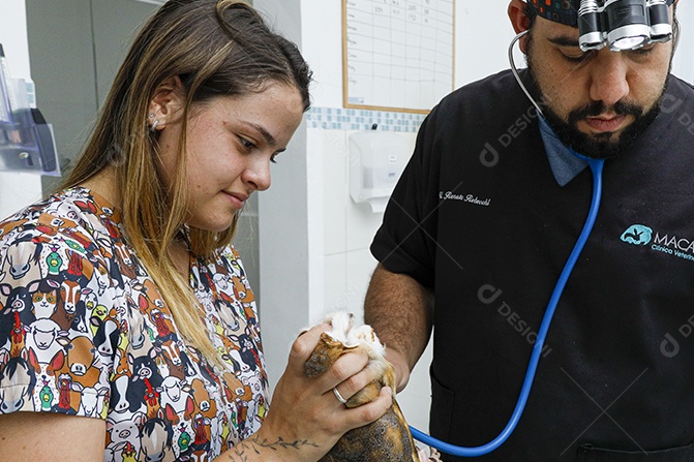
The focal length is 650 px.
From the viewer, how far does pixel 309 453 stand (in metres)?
0.83

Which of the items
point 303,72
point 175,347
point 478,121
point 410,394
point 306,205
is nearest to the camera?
point 175,347

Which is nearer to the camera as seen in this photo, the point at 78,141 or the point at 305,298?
the point at 78,141

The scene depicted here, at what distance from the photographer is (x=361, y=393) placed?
0.83 meters

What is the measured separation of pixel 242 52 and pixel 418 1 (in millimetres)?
2250

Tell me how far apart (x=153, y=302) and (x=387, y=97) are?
86.1 inches

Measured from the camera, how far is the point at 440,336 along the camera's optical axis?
125 centimetres

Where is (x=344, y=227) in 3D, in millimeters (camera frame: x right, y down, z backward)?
(-3, -14, -2838)

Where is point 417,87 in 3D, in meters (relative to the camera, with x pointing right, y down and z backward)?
(0.34, -0.69, -3.09)

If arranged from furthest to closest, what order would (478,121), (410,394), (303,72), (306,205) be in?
(410,394), (306,205), (478,121), (303,72)

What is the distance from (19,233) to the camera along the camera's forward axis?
31.5 inches

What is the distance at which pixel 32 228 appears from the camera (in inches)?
31.8

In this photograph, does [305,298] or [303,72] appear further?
[305,298]

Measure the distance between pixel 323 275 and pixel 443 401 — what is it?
5.17 ft

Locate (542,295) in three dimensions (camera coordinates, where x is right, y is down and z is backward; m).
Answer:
(0.34, 0.11, -1.10)

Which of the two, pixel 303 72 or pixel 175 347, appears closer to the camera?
pixel 175 347

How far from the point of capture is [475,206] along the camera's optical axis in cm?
121

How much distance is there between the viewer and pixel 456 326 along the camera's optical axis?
3.95ft

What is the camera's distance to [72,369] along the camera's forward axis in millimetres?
750

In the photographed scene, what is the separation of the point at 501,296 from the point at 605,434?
0.94 ft

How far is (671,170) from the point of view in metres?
1.02

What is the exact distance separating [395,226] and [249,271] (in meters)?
1.88

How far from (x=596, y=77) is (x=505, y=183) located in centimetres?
30
